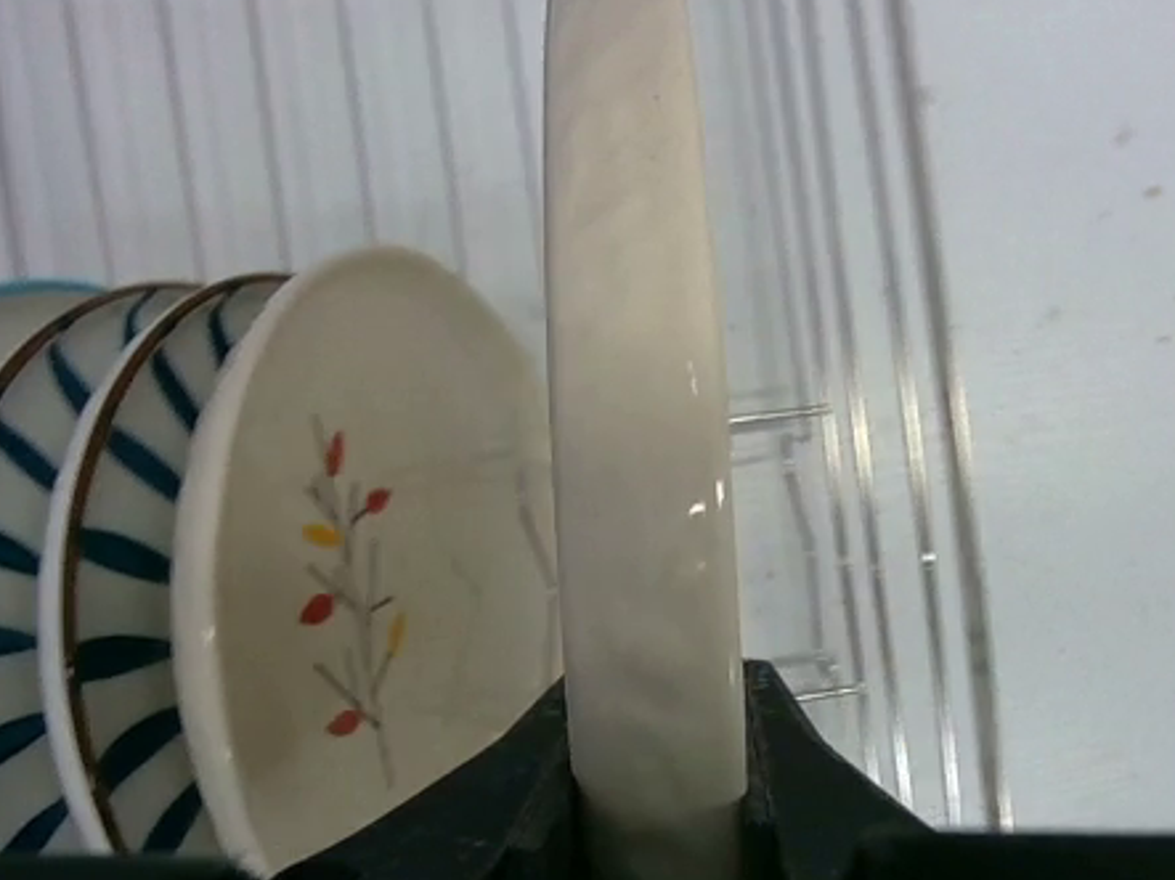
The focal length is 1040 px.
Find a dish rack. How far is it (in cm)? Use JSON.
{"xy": [171, 99], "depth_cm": 37.3}
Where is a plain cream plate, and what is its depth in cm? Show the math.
Location: (648, 603)
Opposite edges: (561, 553), (733, 544)
Apparent size = √((733 − 561)² + (553 − 544)²) = 172 px
Physical size ≈ 1.6 cm
Distance from the camera = focal length × physical size / apparent size = 1040 × 1.6 / 172 = 9.7 cm
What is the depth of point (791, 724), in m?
0.114
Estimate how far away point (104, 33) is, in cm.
36.8
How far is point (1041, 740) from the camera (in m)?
0.436
